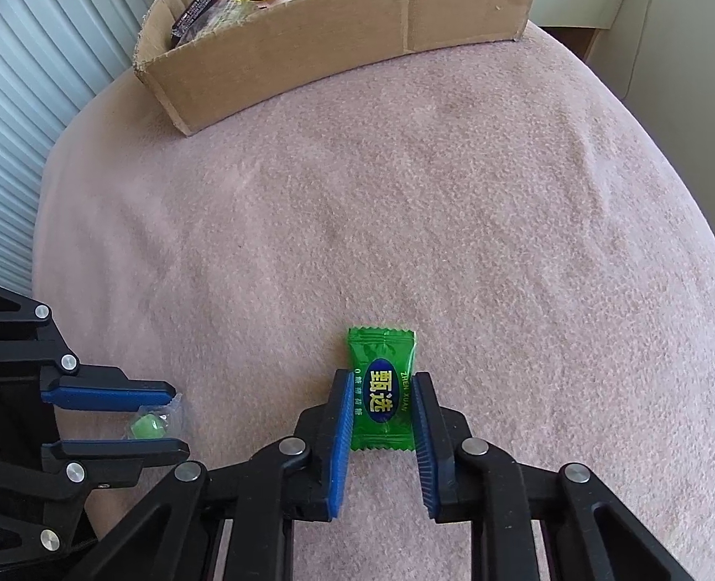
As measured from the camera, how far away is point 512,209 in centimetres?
14.2

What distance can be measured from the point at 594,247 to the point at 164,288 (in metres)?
0.21

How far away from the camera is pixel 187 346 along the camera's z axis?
13.9 cm

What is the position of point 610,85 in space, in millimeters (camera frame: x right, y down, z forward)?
(473, -399, 428)

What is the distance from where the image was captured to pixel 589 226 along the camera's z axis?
0.14 metres

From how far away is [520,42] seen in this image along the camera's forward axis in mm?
183

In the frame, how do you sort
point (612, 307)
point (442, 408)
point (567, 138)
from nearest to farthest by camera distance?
point (442, 408), point (612, 307), point (567, 138)

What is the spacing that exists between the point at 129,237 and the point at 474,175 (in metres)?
0.19

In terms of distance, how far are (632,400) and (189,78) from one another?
269 mm

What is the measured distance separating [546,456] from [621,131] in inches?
7.60

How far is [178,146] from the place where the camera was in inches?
7.07

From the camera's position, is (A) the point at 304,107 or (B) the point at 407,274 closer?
(B) the point at 407,274

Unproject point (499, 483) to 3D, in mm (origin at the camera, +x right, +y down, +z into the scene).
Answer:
(29, 40, 58)

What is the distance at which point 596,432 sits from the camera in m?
0.11

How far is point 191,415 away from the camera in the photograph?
13.0 cm

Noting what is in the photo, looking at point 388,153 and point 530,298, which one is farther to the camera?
point 388,153

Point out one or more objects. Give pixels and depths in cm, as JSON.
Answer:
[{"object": "open brown cardboard box", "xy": [353, 18], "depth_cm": 14.2}, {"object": "pink blanket-covered table", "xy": [431, 195], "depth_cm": 14.9}, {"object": "green foil candy packet", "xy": [381, 388], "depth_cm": 11.6}]

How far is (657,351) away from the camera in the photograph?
11.3 cm
